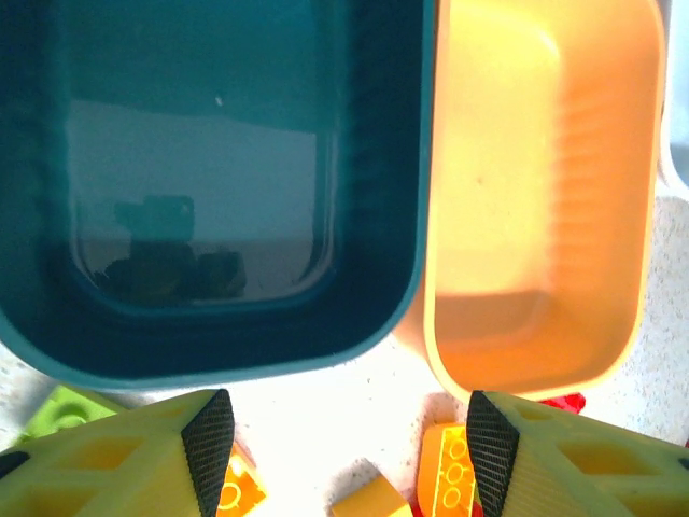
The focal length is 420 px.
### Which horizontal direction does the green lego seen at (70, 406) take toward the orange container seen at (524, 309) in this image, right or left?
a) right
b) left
a)

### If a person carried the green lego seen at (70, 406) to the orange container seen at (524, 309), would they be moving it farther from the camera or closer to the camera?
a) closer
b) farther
b)

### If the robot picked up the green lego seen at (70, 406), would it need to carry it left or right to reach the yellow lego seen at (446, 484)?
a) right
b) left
a)

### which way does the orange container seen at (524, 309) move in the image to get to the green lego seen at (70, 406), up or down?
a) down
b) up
a)

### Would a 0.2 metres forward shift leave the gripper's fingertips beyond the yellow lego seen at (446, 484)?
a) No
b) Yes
b)

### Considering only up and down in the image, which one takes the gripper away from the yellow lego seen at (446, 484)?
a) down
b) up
b)

